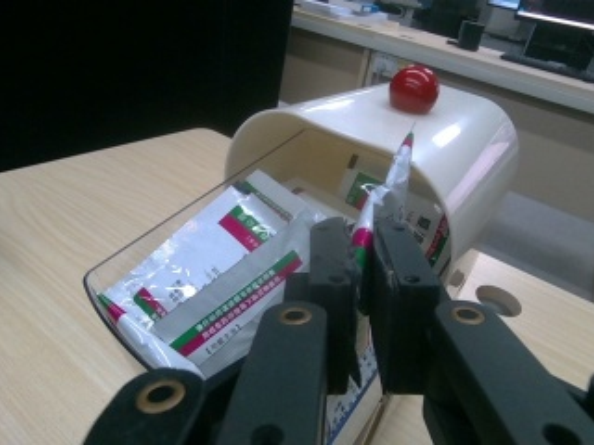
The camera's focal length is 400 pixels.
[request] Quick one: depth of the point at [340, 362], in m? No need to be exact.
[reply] The distance from the camera to the point at [340, 362] is 0.08 m.
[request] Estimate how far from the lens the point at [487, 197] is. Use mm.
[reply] The point at [487, 197] has a depth from the camera of 191 mm.
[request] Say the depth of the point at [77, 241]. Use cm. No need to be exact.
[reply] In this image, the depth of the point at [77, 241] is roughly 41 cm.
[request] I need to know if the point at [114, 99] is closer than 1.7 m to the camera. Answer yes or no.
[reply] yes
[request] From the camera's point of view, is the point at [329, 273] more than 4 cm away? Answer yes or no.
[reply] yes
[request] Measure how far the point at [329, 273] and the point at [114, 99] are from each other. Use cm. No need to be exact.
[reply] The distance from the point at [329, 273] to the point at [114, 99] is 111 cm.
